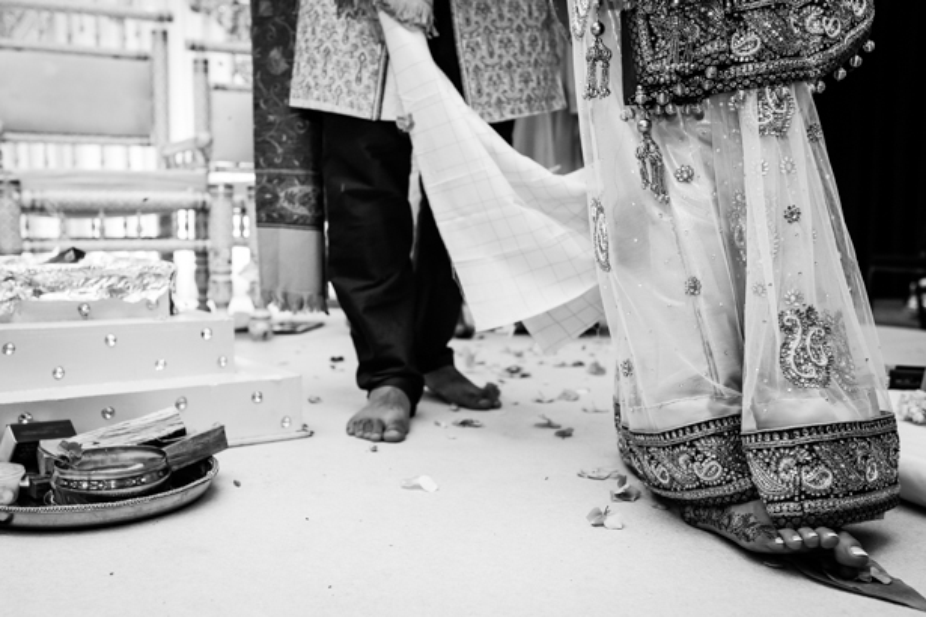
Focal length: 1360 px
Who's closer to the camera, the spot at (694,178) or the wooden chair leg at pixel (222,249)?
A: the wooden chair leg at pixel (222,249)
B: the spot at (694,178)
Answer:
B
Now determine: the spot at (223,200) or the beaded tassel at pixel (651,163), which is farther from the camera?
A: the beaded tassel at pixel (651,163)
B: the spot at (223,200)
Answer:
B
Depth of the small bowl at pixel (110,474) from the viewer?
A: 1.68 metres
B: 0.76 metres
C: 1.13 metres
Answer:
A
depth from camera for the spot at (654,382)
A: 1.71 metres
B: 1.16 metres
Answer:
A
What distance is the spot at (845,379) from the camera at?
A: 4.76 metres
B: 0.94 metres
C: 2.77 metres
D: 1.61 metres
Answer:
D
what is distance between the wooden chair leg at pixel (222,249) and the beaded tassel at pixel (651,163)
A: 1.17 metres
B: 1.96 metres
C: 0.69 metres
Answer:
B
